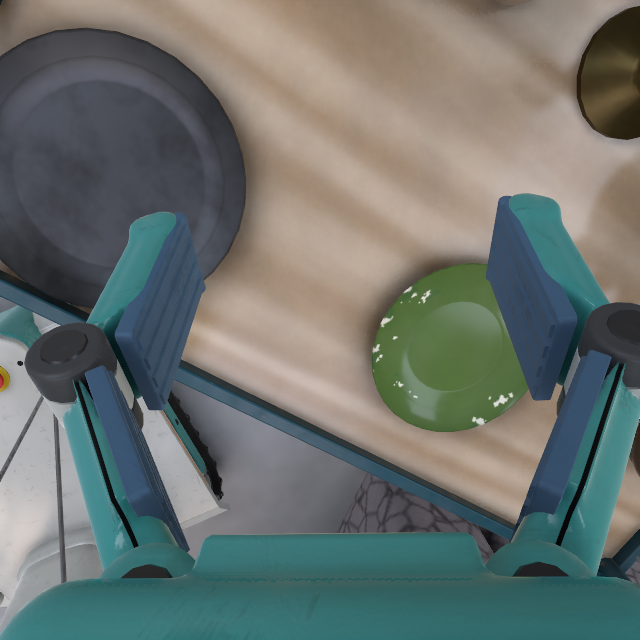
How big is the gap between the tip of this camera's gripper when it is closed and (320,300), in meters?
0.26

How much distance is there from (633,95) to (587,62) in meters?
0.04

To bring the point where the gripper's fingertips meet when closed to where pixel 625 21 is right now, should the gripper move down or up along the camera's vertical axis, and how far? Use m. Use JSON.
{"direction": "up", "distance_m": 0.178}

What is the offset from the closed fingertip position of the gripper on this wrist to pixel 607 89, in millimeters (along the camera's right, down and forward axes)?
(185, -138, 223)

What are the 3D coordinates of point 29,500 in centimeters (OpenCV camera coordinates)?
(-49.1, 30.5, 91.8)

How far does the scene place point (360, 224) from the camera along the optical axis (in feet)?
1.24

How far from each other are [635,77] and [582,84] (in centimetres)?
3.1

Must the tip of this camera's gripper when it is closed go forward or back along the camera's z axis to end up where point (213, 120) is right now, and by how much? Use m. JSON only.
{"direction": "forward", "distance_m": 0.192}

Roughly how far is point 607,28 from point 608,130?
0.210 ft

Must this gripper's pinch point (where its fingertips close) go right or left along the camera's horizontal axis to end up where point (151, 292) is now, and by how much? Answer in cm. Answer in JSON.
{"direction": "left", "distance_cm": 4.1}

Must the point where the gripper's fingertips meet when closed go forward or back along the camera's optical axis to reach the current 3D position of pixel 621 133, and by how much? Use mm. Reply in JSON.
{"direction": "forward", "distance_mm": 242}

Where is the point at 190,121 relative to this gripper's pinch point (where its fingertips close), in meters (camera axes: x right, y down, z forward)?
(-0.085, -0.107, 0.197)

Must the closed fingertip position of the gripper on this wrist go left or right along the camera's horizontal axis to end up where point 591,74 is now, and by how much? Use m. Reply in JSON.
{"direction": "right", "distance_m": 0.174}

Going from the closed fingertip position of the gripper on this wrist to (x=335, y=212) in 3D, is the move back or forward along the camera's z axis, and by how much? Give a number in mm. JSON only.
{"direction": "forward", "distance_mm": 238}

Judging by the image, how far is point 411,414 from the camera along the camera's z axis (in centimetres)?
42.7

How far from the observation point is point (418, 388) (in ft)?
1.40

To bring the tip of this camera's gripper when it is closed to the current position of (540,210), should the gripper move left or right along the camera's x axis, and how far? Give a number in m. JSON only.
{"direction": "right", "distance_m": 0.044}

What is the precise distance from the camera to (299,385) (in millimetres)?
417

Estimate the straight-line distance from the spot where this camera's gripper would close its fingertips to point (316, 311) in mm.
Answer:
262

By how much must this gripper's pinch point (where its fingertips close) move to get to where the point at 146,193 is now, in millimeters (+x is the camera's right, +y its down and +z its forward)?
(-116, -66, 210)
